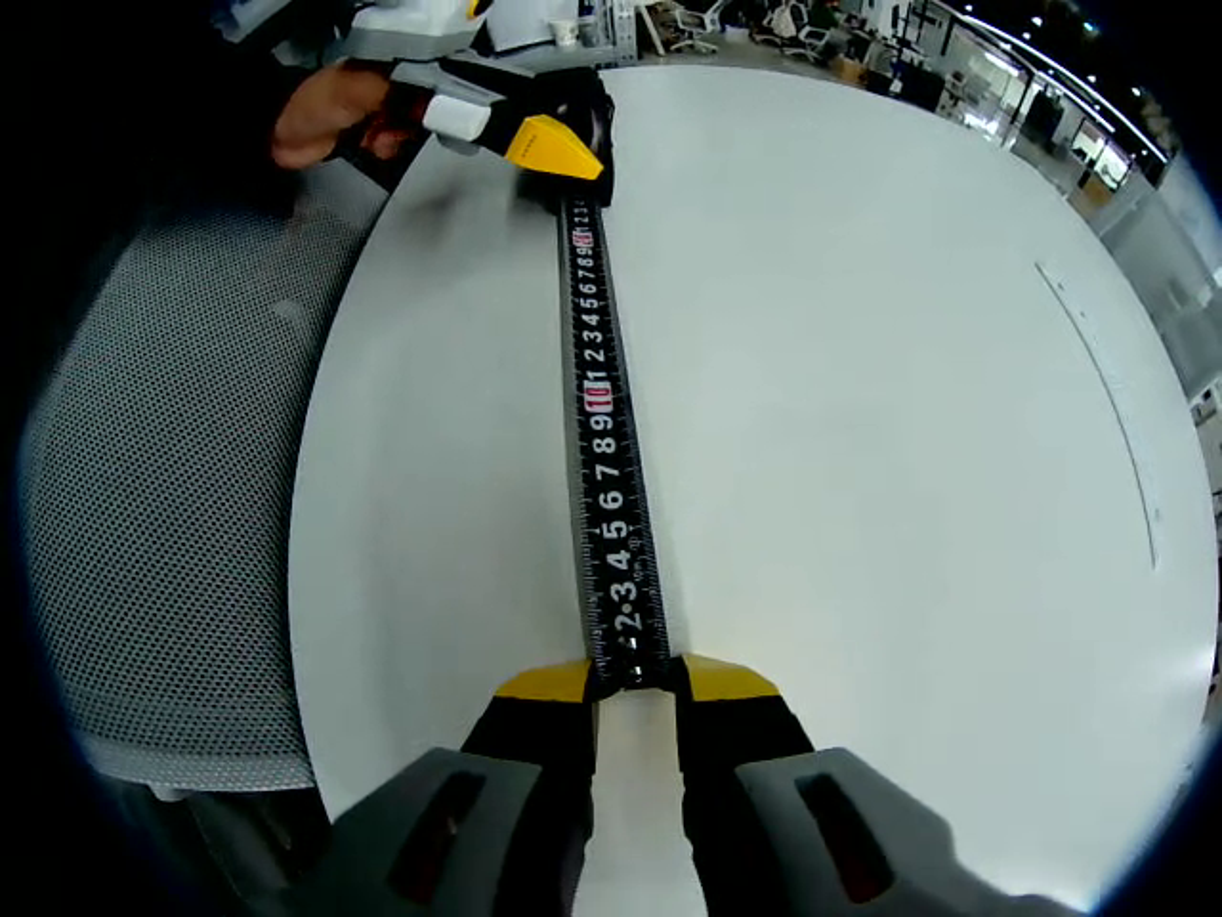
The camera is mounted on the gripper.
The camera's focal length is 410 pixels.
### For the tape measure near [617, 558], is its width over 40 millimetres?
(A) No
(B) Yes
A

